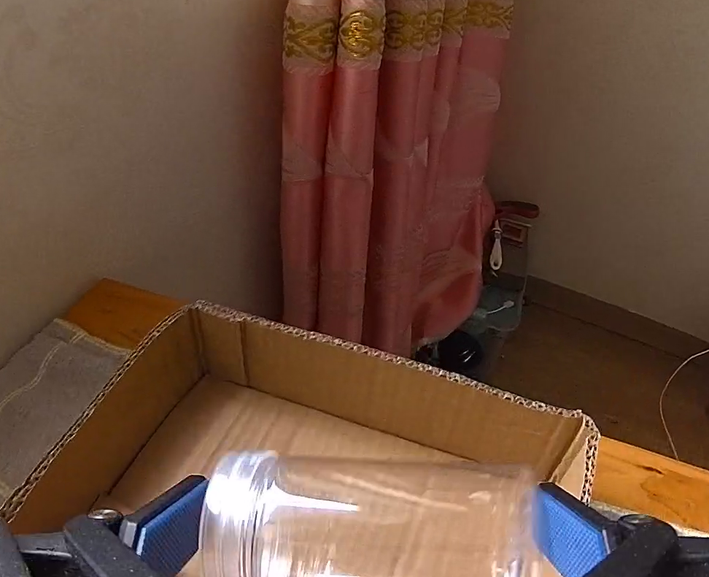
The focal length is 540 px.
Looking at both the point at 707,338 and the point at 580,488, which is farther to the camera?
the point at 707,338

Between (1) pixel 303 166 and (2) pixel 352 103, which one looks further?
(1) pixel 303 166

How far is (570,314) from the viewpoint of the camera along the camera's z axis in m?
1.31

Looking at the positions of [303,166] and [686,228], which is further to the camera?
[686,228]

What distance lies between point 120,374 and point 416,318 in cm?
75.9

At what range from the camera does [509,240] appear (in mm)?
1178

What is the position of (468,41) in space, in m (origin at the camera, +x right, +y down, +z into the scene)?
(0.176, -0.400, 0.795)

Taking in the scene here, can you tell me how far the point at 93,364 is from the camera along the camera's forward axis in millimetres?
373

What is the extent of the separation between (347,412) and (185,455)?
103 millimetres

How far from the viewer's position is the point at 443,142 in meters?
0.84

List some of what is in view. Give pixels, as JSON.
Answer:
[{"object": "open cardboard box", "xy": [393, 356]}, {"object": "clear plastic jar", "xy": [369, 539]}]

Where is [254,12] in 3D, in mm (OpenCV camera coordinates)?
(-114, -316, 555)

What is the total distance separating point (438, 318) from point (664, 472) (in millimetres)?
703

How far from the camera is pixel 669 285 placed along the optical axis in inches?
46.40

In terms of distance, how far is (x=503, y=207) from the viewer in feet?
4.02

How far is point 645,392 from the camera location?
1.12 m

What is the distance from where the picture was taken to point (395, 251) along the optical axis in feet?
2.49

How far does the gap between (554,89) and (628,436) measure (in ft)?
2.51
